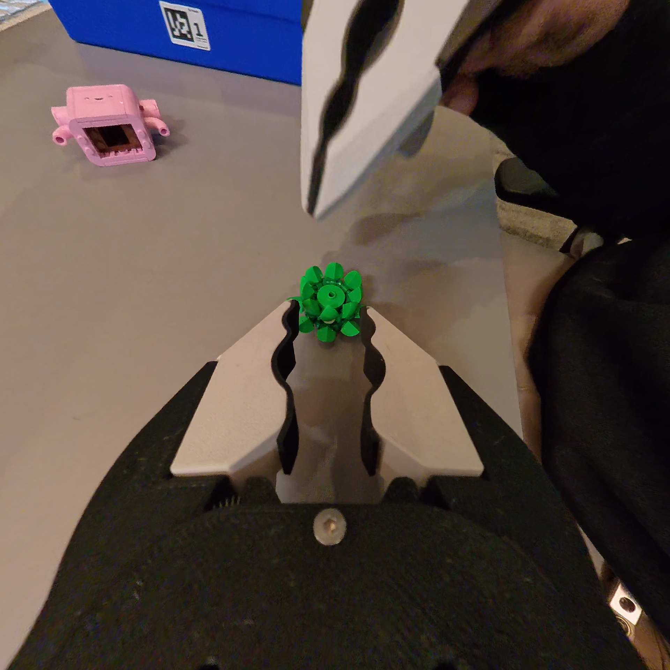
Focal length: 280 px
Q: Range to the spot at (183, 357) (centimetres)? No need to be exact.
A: Approx. 17 centimeters
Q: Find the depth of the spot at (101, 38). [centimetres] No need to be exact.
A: Approx. 30 centimeters
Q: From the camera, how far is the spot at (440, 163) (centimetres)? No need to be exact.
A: Approx. 28 centimeters
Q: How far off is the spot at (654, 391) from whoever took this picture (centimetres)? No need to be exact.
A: Approx. 14 centimeters
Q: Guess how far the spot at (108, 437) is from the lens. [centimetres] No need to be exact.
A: Approx. 15 centimeters
